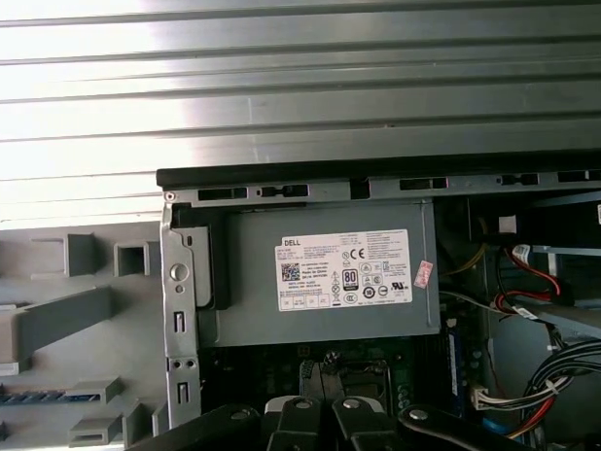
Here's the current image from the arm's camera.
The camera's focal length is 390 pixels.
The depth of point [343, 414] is 9.9 cm.
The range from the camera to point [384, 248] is 22.3 cm.
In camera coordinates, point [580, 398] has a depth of 38.5 cm.
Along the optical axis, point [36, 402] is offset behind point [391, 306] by 12.5 cm.
